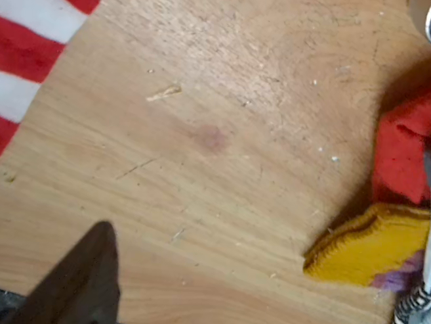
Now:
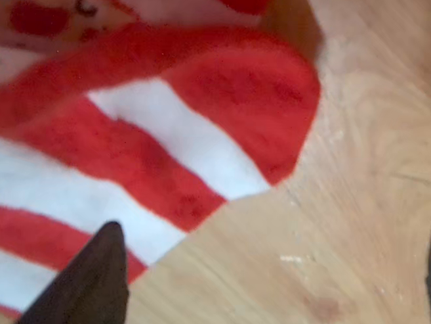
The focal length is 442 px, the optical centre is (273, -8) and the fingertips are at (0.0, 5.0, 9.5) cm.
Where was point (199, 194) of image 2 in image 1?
[35, 46]
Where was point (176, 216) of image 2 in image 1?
[22, 70]
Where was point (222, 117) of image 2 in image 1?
out of view
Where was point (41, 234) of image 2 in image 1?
out of view
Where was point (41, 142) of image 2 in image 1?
out of view
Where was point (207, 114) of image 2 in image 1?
out of view
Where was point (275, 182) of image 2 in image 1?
[89, 11]
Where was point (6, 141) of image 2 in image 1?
out of view
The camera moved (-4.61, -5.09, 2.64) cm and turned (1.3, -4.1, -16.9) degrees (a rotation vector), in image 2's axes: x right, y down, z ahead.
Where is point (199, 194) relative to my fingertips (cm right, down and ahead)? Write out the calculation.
In image 1: (35, 46)
Lens distortion: small
Without the rotation = (35, 46) rotated by (-1.3, 4.1, 16.9) degrees = (67, -11)
Shift in y = -11 - 194 = -205 px
Pixels from centre = -11 - (-8) = -3 px
Depth = (focal length * move down - pixels from centre * move ahead) / shift = (442 * (-5.09) - (-3) * 2.64) / (-205) = (-2249.78 - (-7.92)) / (-205) = -2241.86 / (-205) = 10.9 cm
Right of the camera ~ -1.8 cm
Down from the camera ~ 4.7 cm
Offset = (right, down, depth) - fingertips = (-1.8, 4.7, 10.9) - (0.0, 5.0, 9.5) = (-1.8, -0.3, 1.4) cm
Is that point where the fingertips would close? maybe
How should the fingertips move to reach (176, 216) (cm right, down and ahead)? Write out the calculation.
In image 1: (22, 70)
Lens distortion: small
Without the rotation = (22, 70) rotated by (-1.3, 4.1, 16.9) degrees = (49, 8)
Shift in y = 8 - 216 = -208 px
Pixels from centre = 8 - (-8) = 16 px
Depth = (focal length * move down - pixels from centre * move ahead) / shift = (442 * (-5.09) - 16 * 2.64) / (-208) = (-2249.78 - 42.24) / (-208) = -2292.02 / (-208) = 11.0 cm
Right of the camera ~ -2.4 cm
Down from the camera ~ 5.2 cm
Offset = (right, down, depth) - fingertips = (-2.4, 5.2, 11.0) - (0.0, 5.0, 9.5) = (-2.4, 0.2, 1.5) cm
Is that point where the fingertips would close? maybe
